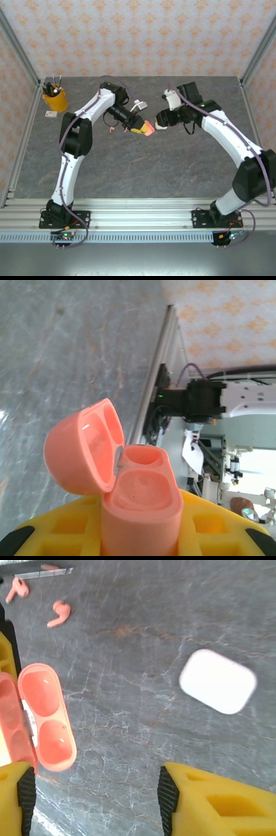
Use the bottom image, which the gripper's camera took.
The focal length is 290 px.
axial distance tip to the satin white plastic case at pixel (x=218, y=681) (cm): 14.6
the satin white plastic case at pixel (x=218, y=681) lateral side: right
